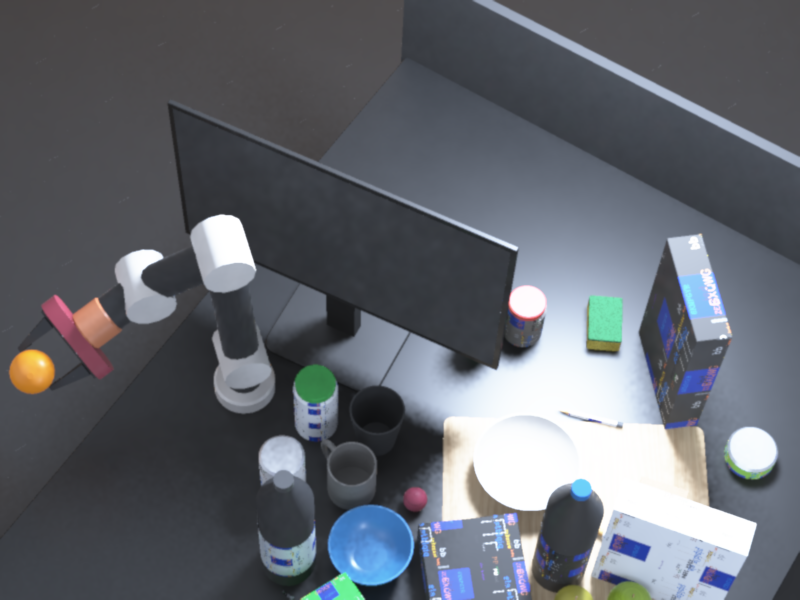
Input: Compute the depth of the jar at (316,403) in camera coordinates.
Output: 8.9 ft.
Input: How far back from the lens is the cup at (377,417)?
Output: 9.4 ft.
Input: Report the depth value at the bottle at (286,528).
Output: 8.2 ft.
Input: Judging from the image, how far is the bottle at (286,528) from the jar at (316,403)?
Output: 0.9 ft.
Input: Is the monitor at (345,254) at less than 4 ft from the camera? (yes/no)
Output: No.
